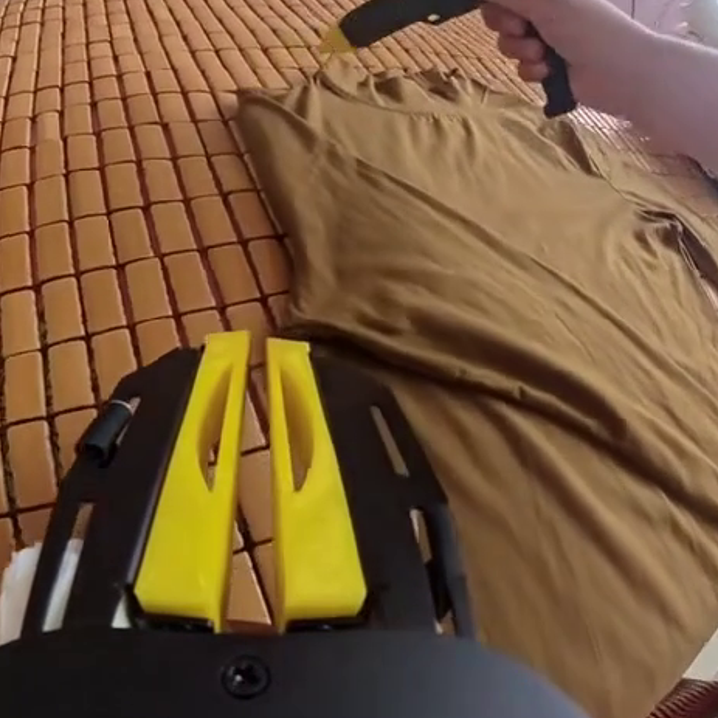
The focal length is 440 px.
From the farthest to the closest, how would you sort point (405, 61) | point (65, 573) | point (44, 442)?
point (405, 61)
point (44, 442)
point (65, 573)

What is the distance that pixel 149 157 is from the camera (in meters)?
0.261

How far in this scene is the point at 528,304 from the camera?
314mm

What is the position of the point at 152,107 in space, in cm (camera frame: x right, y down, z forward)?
(-15.6, -20.0, 28.3)

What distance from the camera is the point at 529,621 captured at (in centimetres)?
21.8

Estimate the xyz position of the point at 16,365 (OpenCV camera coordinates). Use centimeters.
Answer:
(-17.5, 0.5, 17.9)

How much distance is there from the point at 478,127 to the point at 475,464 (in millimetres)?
339

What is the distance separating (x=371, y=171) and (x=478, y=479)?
0.762ft

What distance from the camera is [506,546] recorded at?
0.757ft

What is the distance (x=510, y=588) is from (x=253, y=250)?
0.812ft

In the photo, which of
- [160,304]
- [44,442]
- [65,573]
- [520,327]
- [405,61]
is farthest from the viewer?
[405,61]

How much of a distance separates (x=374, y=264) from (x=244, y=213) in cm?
9.1

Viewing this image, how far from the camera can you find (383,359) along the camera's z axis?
9.80 inches

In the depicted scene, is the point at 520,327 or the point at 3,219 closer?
the point at 3,219

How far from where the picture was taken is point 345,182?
1.005ft

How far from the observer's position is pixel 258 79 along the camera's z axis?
34.0cm

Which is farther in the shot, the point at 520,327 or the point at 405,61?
the point at 405,61

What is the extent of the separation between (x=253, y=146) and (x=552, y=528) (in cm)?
32.3

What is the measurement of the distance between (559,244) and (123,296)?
1.139ft

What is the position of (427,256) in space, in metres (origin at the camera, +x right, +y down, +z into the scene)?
(0.049, -0.070, 0.299)

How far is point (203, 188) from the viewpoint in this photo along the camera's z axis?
265 millimetres

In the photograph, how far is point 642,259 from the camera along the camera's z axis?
1.321 ft
